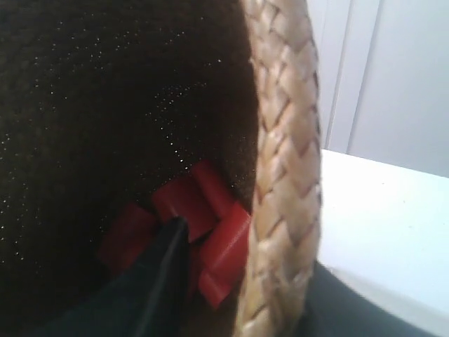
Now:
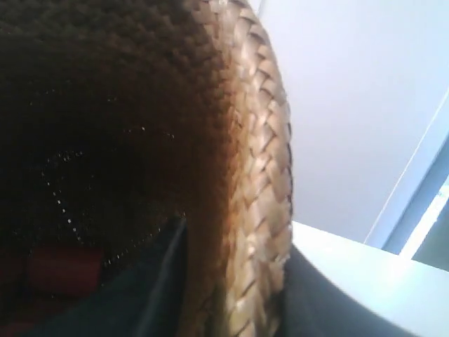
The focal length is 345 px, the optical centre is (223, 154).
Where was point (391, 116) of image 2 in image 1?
out of view
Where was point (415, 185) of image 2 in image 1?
out of view
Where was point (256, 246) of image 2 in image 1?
moved
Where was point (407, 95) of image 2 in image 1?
out of view
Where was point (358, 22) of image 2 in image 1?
out of view
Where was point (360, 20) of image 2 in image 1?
out of view
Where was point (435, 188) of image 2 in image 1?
out of view
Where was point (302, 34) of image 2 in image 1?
out of view
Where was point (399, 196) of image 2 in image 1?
out of view
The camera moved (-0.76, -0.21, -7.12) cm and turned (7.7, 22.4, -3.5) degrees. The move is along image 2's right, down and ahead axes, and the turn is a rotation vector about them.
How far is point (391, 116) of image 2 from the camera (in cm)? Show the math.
Same point in image 1: out of view, so can't triangulate
Estimated depth ≈ 95.1 cm
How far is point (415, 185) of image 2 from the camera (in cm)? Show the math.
Same point in image 1: out of view, so can't triangulate
Estimated depth ≈ 105.4 cm
